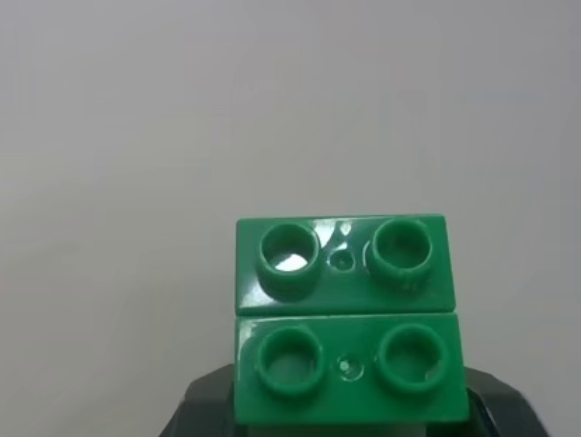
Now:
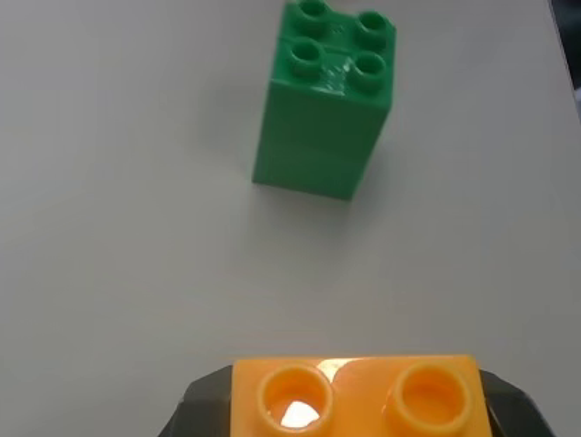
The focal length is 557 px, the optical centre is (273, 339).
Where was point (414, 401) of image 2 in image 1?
moved
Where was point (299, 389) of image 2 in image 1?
moved
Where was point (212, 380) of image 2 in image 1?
on the gripper
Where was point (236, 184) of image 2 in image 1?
out of view
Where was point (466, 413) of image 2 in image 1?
moved
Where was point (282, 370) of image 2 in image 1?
moved
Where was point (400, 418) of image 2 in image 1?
moved
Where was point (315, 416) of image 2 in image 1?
moved
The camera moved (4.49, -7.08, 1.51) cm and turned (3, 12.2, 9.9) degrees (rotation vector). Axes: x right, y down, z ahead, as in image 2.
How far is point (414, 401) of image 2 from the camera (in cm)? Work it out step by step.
Same point in image 1: it moved, so can't triangulate
Depth by eye: about 7.4 cm
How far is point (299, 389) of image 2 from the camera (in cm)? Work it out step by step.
Same point in image 1: it moved, so can't triangulate
Depth by eye: about 7.5 cm
